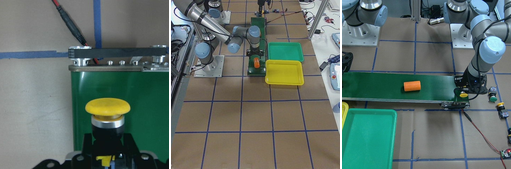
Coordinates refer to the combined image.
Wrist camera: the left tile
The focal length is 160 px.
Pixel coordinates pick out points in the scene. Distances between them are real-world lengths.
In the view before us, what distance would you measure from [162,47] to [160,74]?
4.3cm

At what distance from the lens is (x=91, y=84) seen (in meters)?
0.18

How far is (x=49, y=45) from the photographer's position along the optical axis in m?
0.24

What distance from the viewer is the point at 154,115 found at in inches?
7.40

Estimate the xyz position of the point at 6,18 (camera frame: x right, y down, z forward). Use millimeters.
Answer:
(-109, -92, 235)

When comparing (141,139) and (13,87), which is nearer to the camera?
(141,139)

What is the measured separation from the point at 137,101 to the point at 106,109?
64 mm

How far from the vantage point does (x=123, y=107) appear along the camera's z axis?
139 mm

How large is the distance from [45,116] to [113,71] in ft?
0.49

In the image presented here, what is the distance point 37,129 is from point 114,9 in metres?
0.22

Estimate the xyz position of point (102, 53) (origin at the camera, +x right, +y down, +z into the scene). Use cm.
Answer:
(2.0, -3.4, 17.8)

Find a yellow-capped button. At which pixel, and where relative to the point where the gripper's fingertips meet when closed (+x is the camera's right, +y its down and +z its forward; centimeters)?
(107,106), offset (-0.2, -3.9, -2.0)

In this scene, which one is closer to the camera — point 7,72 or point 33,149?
point 7,72

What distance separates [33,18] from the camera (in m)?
0.23

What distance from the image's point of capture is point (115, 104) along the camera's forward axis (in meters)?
0.14

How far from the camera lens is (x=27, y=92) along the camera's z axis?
261 millimetres

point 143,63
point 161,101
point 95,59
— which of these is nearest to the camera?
point 161,101

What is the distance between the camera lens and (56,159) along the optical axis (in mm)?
289
